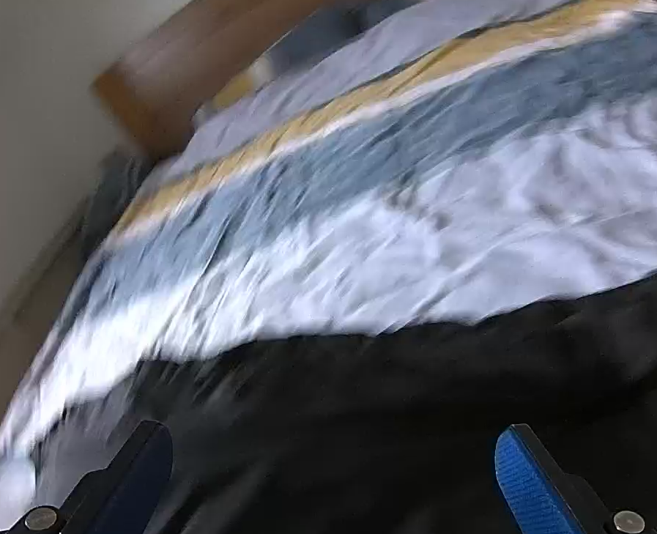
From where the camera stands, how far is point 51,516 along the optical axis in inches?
2.51

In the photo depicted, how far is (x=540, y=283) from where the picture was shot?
371 millimetres

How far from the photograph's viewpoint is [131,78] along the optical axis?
154.5cm

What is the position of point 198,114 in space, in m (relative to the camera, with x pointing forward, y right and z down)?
(1.551, -0.474, -0.565)

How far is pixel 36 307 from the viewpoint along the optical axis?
151.1 centimetres

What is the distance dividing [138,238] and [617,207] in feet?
3.685

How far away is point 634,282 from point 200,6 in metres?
1.594

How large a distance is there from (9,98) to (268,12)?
1.256 m

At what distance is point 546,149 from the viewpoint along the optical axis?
20.25 inches

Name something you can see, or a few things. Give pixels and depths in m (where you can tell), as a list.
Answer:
- striped bed cover (469, 186): 0.539 m
- black clothing (433, 428)

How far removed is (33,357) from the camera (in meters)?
1.426

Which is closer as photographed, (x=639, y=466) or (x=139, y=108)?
(x=639, y=466)

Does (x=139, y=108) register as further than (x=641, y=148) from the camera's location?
Yes

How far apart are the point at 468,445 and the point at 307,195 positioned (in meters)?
0.568

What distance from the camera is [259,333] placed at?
539 millimetres

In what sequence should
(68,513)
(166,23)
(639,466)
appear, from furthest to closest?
(166,23)
(639,466)
(68,513)

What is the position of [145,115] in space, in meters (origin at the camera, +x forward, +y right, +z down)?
(1.628, -0.725, -0.614)

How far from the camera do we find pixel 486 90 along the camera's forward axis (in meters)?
0.739
